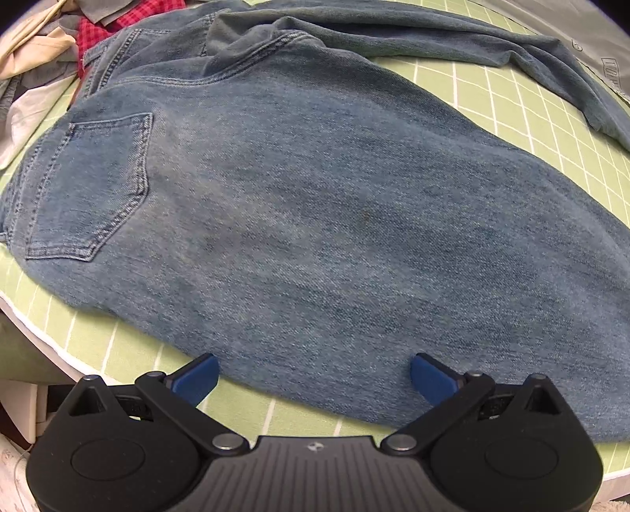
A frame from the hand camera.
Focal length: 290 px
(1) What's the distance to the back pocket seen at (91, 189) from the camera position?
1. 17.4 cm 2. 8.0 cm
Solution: 1.
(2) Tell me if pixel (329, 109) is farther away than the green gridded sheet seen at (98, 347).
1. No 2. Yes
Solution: 2.
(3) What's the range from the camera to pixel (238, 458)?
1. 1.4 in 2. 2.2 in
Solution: 2.
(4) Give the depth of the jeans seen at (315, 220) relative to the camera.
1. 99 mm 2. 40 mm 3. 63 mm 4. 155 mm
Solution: 4.
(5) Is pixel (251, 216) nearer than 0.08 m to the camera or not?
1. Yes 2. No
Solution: 2.
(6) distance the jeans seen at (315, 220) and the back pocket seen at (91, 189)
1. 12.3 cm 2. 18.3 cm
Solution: 2.
